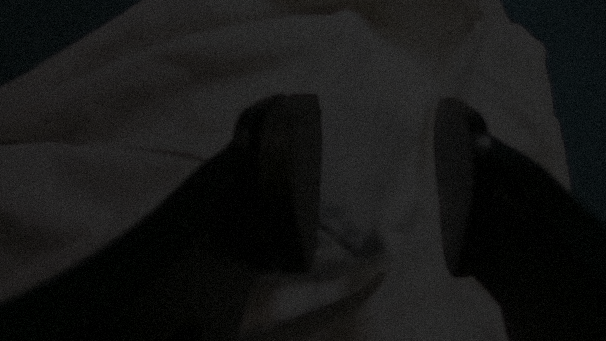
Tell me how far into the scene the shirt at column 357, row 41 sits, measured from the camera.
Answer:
The shirt at column 357, row 41 sits about 16.1 cm away.
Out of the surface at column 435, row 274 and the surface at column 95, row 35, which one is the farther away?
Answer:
Looks like the surface at column 95, row 35.
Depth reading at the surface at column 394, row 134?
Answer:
The depth is 15.2 cm.
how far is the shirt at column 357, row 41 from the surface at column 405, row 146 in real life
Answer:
Just about 4.6 cm.
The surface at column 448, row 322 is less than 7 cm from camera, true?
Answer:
No.
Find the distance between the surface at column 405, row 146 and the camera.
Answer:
About 15.3 cm from the camera.
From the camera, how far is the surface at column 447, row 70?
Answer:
I'd estimate 15.8 cm.
